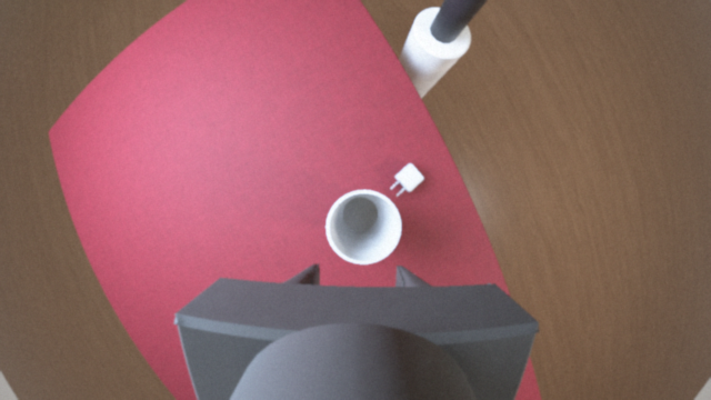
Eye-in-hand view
If I'm looking through this camera, how far away is the surface at (588,196) (inches)? Answer: The camera is 43.0 inches from the surface at (588,196).
Now determine: the charger at (408,178) or the surface at (56,292), which is farther from the camera? Answer: The surface at (56,292), by depth.
Does the gap between the lens and the cup at (363,227) exceed 10 inches? Answer: Yes
The surface at (416,92) — depth (inches)? Answer: Roughly 16.1 inches.
quick check: the surface at (146,158) or the surface at (466,129) closer to cam? Answer: The surface at (146,158) is nearer.
How far does the camera sit from the surface at (662,292) (inches)? Answer: Somewhere near 45.7 inches.
Find the distance between the surface at (662,292) and the charger at (408,178). [inches] Answer: 87.0 inches
